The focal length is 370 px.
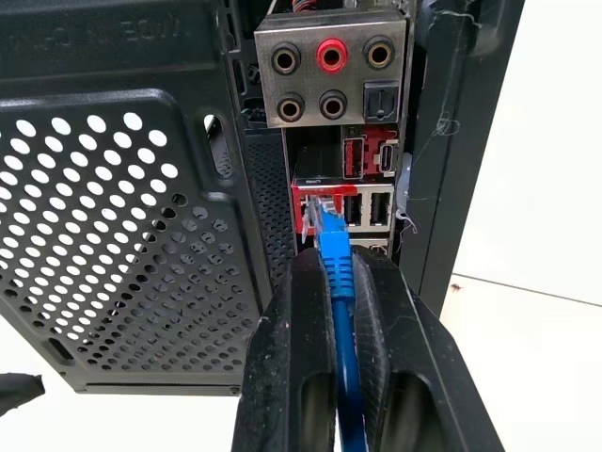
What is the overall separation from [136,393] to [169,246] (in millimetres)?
118

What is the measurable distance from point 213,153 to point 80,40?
0.043m

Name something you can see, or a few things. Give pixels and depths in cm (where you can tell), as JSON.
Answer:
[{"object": "port", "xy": [307, 211], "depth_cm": 12.6}, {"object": "cable", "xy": [337, 272]}]

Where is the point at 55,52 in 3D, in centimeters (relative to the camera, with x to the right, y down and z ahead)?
(-6.0, -4.4, 9.2)

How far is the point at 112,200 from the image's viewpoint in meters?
0.122

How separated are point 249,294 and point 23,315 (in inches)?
4.09

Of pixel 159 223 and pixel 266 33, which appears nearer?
pixel 266 33

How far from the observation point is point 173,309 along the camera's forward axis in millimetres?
157

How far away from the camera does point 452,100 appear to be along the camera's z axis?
99 mm

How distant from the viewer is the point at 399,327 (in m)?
0.064

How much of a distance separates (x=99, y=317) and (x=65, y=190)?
0.068 meters

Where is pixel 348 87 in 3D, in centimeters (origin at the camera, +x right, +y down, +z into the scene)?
(1.4, -3.7, 10.0)

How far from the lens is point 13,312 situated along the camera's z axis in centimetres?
16.1

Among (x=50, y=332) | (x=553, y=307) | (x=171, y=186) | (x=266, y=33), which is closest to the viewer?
(x=266, y=33)

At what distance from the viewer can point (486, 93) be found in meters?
0.098

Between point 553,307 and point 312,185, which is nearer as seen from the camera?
point 312,185

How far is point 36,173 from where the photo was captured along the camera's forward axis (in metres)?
0.116

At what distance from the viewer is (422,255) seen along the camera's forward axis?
0.442ft
